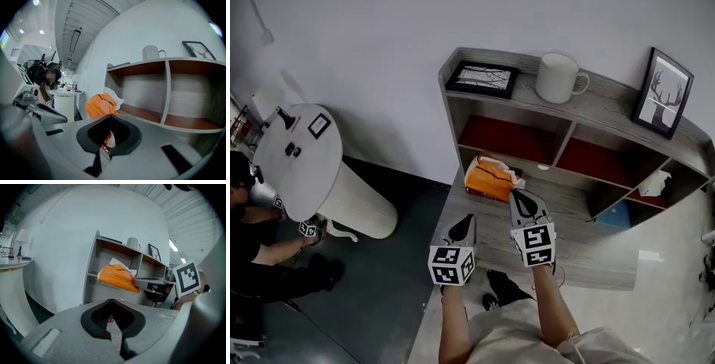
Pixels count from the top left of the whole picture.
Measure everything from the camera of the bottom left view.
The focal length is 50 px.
**Question:** Let me know the depth of the pack at pixel (115, 277).
**Answer:** It's roughly 169 mm from the lens.

**Question:** Let me know the depth of the point at (129, 268).
**Answer:** It's roughly 444 mm from the lens.

**Question:** Let me know the depth of the point at (77, 240).
**Answer:** It's roughly 359 mm from the lens.

**Question:** Let me know the depth of the point at (123, 267).
**Answer:** It's roughly 193 mm from the lens.

